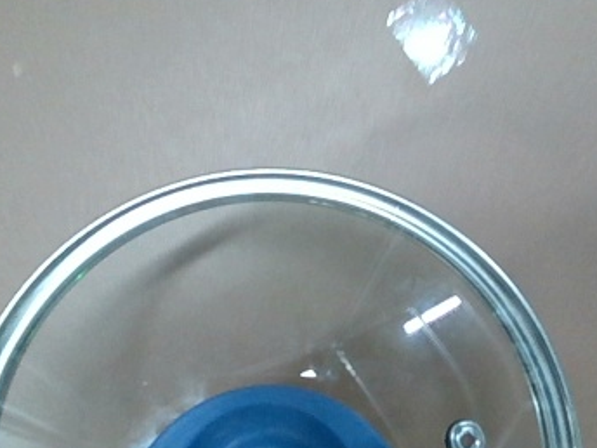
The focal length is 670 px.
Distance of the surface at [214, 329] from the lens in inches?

About 10.3 inches from the camera.

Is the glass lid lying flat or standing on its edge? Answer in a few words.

Lying flat

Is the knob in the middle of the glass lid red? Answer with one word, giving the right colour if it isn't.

Blue

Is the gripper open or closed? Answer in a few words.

Can't tell, no gripper visible

